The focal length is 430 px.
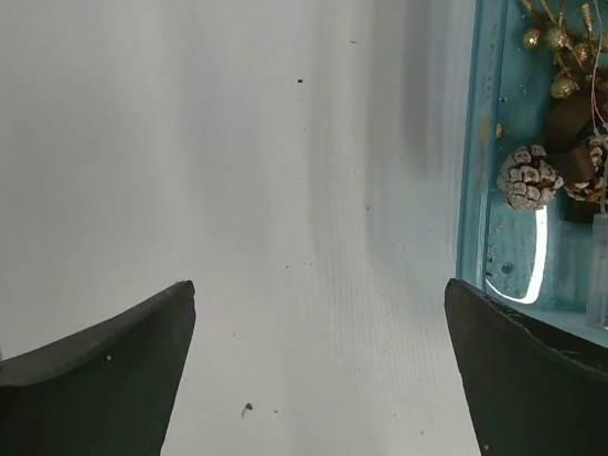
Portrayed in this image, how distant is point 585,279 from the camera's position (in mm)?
296

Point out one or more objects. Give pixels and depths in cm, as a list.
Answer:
- frosted pinecone [529,180]: 25.7 cm

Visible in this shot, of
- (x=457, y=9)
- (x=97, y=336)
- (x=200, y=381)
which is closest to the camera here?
(x=97, y=336)

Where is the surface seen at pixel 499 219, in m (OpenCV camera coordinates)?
(0.137, -0.006, 0.295)

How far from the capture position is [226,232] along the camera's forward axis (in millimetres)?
308

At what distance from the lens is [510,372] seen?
95 mm

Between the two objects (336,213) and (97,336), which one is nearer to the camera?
(97,336)

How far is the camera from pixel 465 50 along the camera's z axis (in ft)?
0.934

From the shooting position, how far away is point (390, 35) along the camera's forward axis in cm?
28.8

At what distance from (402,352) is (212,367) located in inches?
5.52

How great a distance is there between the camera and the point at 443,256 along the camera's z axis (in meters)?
0.302

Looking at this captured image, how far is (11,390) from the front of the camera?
6.4 centimetres

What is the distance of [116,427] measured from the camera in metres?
0.095

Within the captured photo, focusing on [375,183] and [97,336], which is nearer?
[97,336]

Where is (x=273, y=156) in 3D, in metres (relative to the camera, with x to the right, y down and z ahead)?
(-0.021, -0.049, 0.300)

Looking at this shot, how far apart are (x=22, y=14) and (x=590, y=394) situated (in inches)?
14.61

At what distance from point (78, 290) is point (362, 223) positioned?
210 millimetres

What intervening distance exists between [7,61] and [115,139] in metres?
0.088
